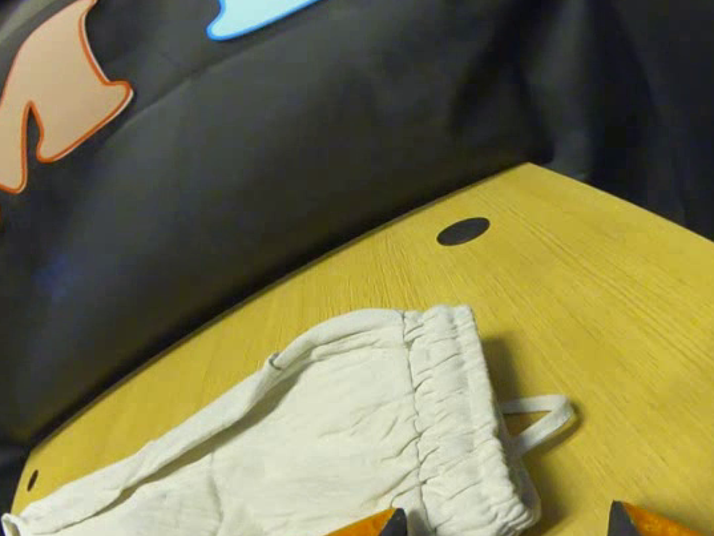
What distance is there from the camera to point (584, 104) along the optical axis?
1.606 feet

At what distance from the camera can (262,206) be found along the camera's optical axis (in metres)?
0.532

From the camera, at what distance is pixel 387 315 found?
236mm

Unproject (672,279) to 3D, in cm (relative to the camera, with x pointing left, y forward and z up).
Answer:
(-19.8, 21.8, -0.1)

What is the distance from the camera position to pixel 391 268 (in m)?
0.426

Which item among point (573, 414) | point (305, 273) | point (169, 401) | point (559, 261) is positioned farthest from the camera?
point (305, 273)

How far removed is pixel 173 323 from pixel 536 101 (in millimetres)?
598

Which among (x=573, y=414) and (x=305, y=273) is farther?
(x=305, y=273)

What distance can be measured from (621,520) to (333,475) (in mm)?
137

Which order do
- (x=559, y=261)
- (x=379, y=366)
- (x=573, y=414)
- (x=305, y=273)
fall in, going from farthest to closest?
(x=305, y=273), (x=559, y=261), (x=379, y=366), (x=573, y=414)

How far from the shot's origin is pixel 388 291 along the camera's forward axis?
38.2 centimetres

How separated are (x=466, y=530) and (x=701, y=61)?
61.5 cm

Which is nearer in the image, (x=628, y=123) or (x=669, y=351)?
(x=669, y=351)

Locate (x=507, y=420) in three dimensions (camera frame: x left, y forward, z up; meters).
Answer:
(-0.068, 0.179, -0.082)

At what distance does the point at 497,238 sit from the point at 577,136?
278mm

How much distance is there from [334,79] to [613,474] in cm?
50.3

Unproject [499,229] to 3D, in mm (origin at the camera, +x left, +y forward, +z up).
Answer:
(-133, 391, 44)

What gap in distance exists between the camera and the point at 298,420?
231 mm

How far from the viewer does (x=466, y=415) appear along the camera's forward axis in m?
0.157

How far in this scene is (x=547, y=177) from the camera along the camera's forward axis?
0.460 meters

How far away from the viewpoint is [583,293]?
0.826ft

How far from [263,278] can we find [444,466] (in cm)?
47.0

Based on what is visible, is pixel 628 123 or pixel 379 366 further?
pixel 628 123
